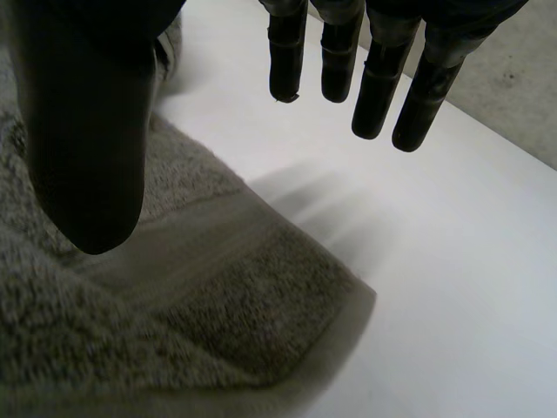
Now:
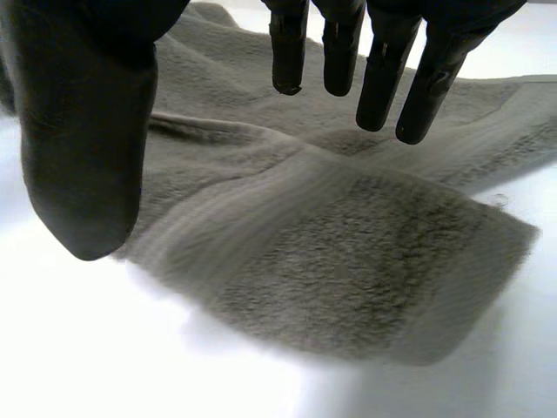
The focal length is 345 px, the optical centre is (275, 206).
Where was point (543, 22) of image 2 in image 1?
[462, 127]
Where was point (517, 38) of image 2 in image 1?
[440, 131]
